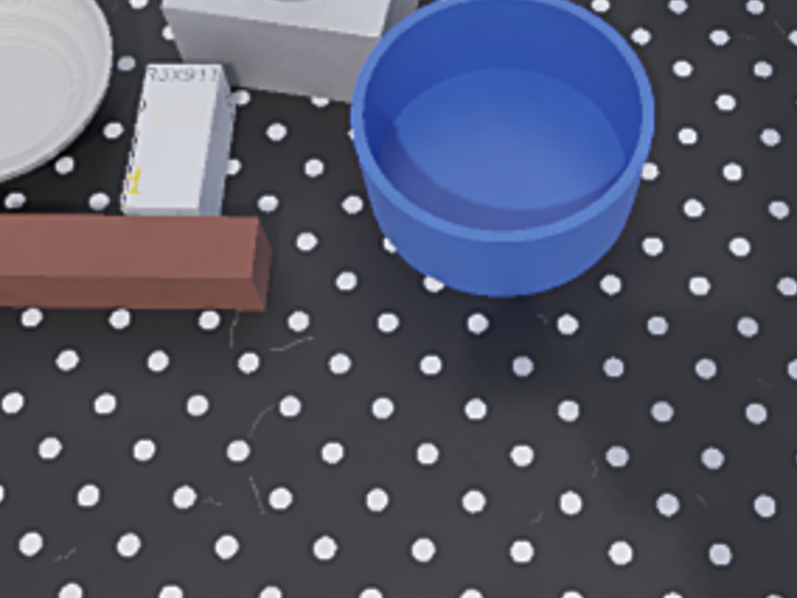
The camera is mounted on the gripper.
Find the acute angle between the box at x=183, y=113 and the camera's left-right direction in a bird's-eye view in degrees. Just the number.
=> 87
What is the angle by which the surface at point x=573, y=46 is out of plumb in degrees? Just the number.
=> 2
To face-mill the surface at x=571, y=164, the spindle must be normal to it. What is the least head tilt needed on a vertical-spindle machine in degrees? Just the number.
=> 0
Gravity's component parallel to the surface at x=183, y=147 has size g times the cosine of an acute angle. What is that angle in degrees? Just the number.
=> 90
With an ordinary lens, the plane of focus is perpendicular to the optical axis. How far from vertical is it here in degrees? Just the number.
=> 65
